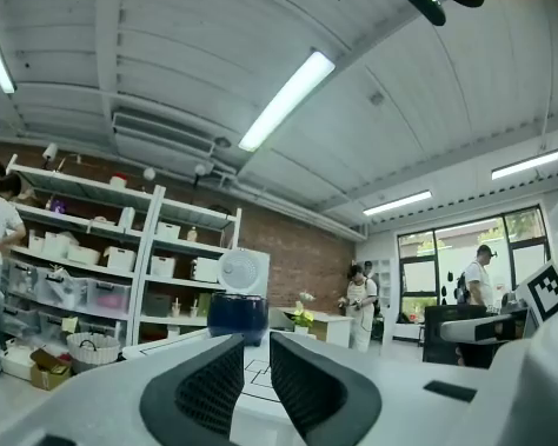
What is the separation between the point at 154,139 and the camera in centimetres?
181.6

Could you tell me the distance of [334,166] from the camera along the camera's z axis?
8.913 feet

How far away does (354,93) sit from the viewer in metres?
1.584

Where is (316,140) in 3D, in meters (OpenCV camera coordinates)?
(0.490, -1.070, 2.262)

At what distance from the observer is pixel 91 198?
155.6 centimetres

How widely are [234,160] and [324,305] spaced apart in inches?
133.50

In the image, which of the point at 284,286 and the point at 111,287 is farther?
the point at 284,286

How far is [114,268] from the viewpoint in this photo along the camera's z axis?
125.7 centimetres

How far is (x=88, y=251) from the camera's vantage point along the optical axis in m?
1.125

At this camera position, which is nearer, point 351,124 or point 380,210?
point 351,124

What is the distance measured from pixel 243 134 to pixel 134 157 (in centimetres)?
152.4

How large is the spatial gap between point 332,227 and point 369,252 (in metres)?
1.547

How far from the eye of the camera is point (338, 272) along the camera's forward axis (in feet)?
13.848

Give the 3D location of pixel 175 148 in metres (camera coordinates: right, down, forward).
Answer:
(-1.254, -0.969, 1.968)

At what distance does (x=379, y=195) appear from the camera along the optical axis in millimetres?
3391

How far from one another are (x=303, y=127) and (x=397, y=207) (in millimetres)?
2985

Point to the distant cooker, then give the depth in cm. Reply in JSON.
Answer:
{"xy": [239, 314], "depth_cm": 64.2}

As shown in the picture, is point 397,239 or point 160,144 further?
point 397,239
